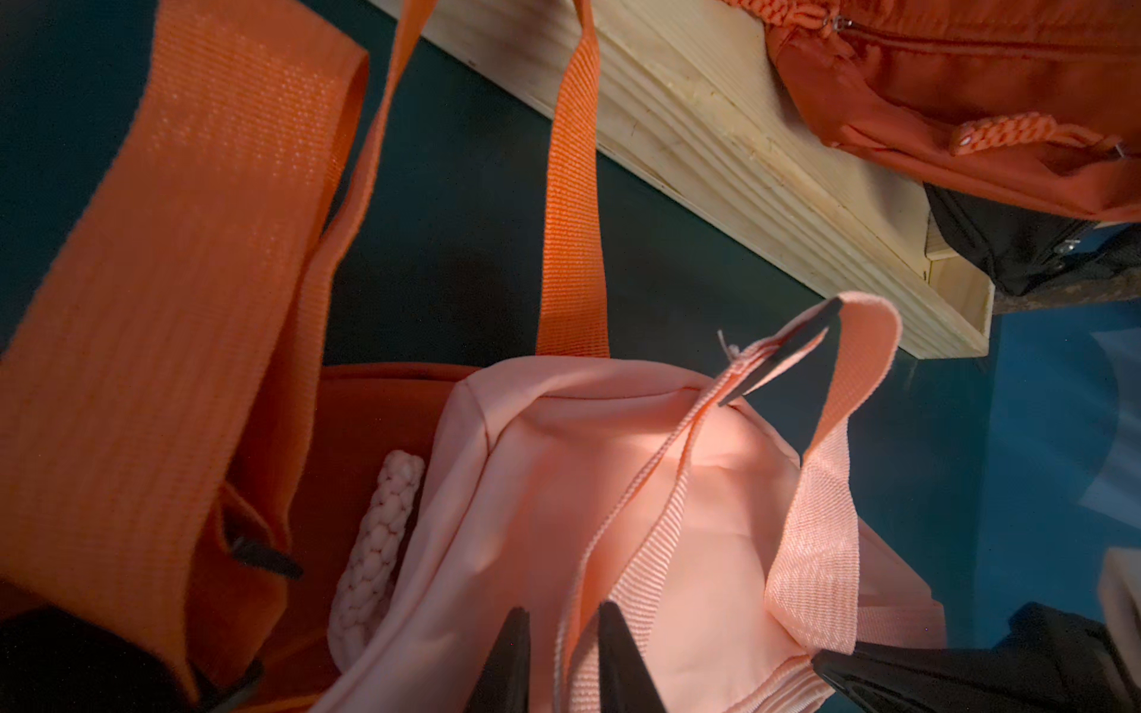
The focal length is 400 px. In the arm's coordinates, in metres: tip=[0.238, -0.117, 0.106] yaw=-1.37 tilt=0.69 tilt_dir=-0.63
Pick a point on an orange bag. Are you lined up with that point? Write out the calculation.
Orange bag: pixel (984, 95)
Going straight down, the gripper lands at: (455, 502)
Error right in the picture ≈ 0.260 m
Error up in the picture ≈ 0.190 m
Picture right, in the arm's axes = (cos(yaw), sin(yaw)) = (cos(-1.37), sin(-1.37)) = (0.199, -0.980)
Picture up, in the arm's axes = (-sin(yaw), cos(yaw)) = (0.980, 0.199)
Move = error right * picture right + error up * picture up = 0.260 * (0.199, -0.980) + 0.190 * (0.980, 0.199) = (0.238, -0.217) m
New position = tip + move = (0.238, -0.117) + (0.238, -0.217) = (0.476, -0.334) m
Distance to move = sqrt(0.238^2 + (-0.217)^2) = 0.322 m
Lined up (within 0.02 m)? 0.322 >= 0.02, so no
